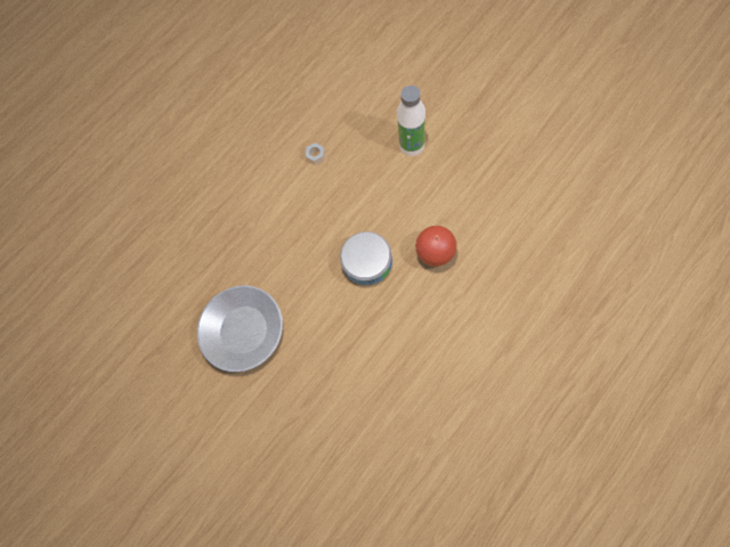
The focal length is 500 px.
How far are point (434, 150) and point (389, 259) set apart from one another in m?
0.233

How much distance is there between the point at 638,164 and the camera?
33.19 inches

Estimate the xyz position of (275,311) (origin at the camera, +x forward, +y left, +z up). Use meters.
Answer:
(0.808, 0.145, -0.062)

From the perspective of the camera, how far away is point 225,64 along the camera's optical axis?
1004 millimetres

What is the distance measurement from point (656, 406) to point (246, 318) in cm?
63.7

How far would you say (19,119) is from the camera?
3.329 ft

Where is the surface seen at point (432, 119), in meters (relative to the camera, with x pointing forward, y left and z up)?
(0.913, -0.124, 0.283)

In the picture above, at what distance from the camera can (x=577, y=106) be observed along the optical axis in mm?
890

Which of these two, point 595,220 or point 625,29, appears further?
point 625,29

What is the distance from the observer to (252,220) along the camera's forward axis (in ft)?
2.906

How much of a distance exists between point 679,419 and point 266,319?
0.635 metres

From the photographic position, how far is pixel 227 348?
2.664 ft

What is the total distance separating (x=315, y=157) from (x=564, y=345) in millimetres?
523

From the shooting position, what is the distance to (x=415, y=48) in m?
0.967

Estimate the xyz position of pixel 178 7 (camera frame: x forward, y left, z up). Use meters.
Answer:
(1.066, 0.399, 0.570)

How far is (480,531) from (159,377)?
54.5 cm

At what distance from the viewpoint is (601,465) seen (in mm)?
705

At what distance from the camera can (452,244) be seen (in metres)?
0.778

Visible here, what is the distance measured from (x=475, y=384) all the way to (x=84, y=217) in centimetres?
75.8

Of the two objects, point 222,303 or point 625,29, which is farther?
point 625,29

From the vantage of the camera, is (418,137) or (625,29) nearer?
(418,137)
